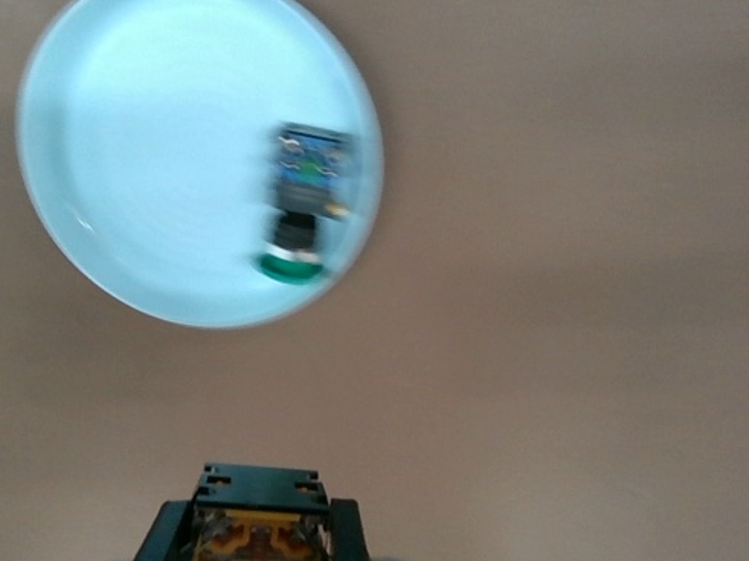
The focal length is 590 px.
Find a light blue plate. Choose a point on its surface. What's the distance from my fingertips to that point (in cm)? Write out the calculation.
Where the fingertips would meet: pixel (260, 533), depth ≈ 16.4 cm
Light blue plate: pixel (162, 86), depth ≈ 30.1 cm
Forward = object depth − fingertip depth = 30.1 − 16.4 = 13.7 cm
Right of the fingertips ≈ -5.9 cm
Down from the fingertips ≈ -17.7 cm
Distance = √(forward² + right² + down²) = √(13.7² + (-5.9)² + (-17.7)²) = 23.1 cm
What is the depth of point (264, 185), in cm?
31.9
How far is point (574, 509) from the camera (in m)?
0.412
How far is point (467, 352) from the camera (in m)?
0.362
